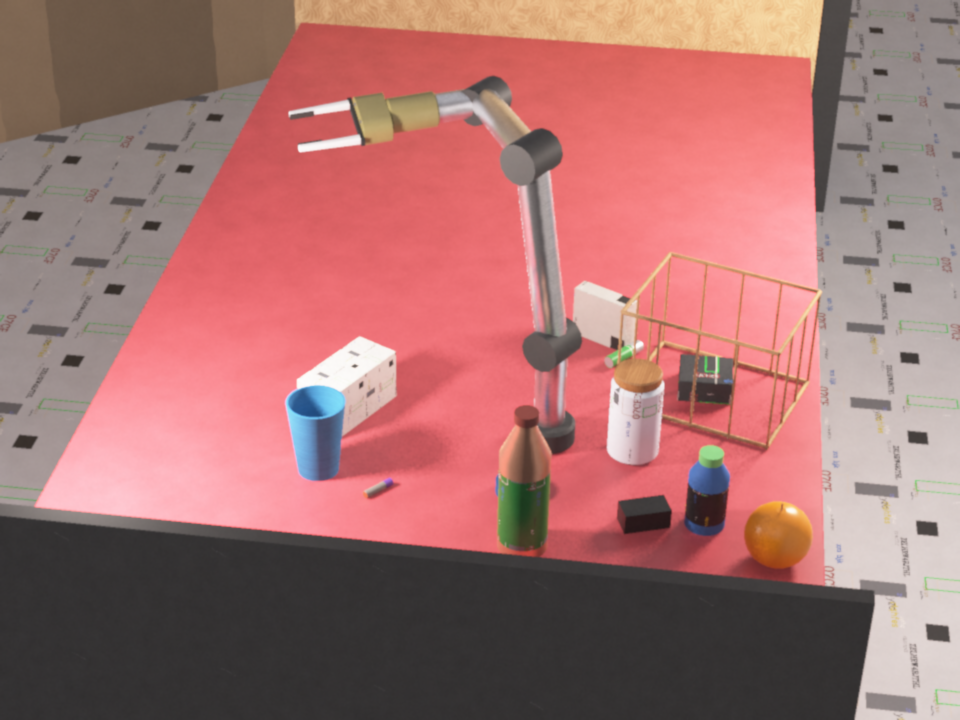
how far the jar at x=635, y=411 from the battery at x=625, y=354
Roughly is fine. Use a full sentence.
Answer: The Euclidean distance from the jar at x=635, y=411 to the battery at x=625, y=354 measures 26 centimeters.
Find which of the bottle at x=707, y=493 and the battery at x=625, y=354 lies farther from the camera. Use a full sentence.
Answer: Of the bottle at x=707, y=493 and the battery at x=625, y=354, the one farther from the camera is the battery.
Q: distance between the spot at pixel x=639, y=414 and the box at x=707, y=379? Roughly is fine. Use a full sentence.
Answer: The estimated distance from the box at x=707, y=379 to the spot at pixel x=639, y=414 is 20 centimeters.
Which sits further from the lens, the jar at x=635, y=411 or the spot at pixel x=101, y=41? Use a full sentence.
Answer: In this photo, of the spot at pixel x=101, y=41 and the jar at x=635, y=411, the more distant one is the spot at pixel x=101, y=41.
